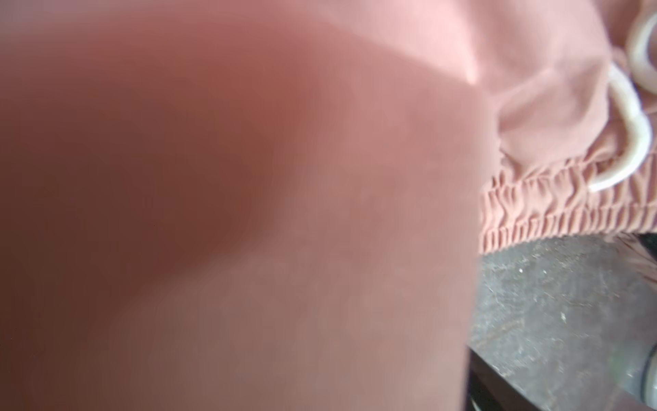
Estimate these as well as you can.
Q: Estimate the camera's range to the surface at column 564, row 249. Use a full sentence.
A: The depth of the surface at column 564, row 249 is 218 millimeters.
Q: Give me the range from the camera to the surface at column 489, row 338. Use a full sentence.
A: The surface at column 489, row 338 sits 178 millimeters from the camera.
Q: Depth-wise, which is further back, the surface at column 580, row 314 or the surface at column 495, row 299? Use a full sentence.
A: Between the surface at column 580, row 314 and the surface at column 495, row 299, the greater distance from the camera belongs to the surface at column 580, row 314.
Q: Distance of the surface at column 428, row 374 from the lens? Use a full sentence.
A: The camera is separated from the surface at column 428, row 374 by 141 millimeters.
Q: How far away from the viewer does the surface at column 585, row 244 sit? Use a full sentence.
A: Measured from the camera, the surface at column 585, row 244 is 235 millimeters away.
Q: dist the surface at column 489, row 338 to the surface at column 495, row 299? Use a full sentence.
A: The actual distance between the surface at column 489, row 338 and the surface at column 495, row 299 is close to 29 millimeters.
